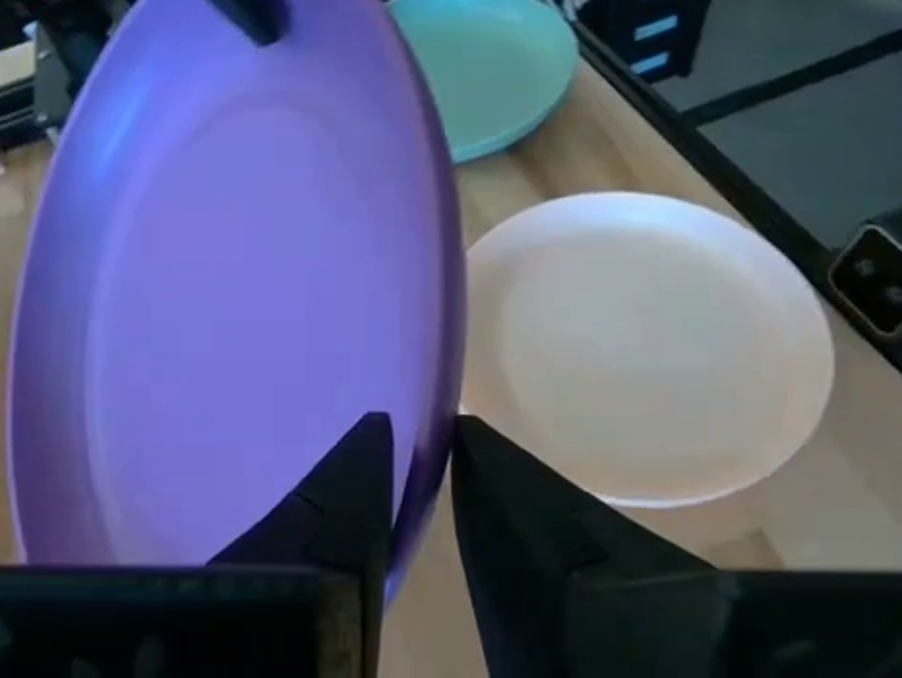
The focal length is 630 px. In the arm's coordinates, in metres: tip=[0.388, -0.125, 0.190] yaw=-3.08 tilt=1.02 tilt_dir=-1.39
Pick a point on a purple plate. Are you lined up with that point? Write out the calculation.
Purple plate: pixel (240, 308)
Going straight down, the gripper lands at: (429, 444)
Gap right in the picture ≈ -0.049 m
Gap up in the picture ≈ 0.054 m
Picture right, in the arm's axes = (cos(yaw), sin(yaw)) = (cos(-3.08), sin(-3.08)) = (-0.998, -0.062)
Picture up, in the arm's axes = (-sin(yaw), cos(yaw)) = (0.062, -0.998)
Move = gap right · picture right + gap up · picture up = -0.049 · (-0.998, -0.062) + 0.054 · (0.062, -0.998) = (0.052, -0.051) m
New position = tip + move = (0.388, -0.125) + (0.052, -0.051) = (0.440, -0.176) m
Length of the move = √(0.052² + (-0.051)²) = 0.073 m
Lined up (within 0.02 m)? 0.073 ≥ 0.02, so no
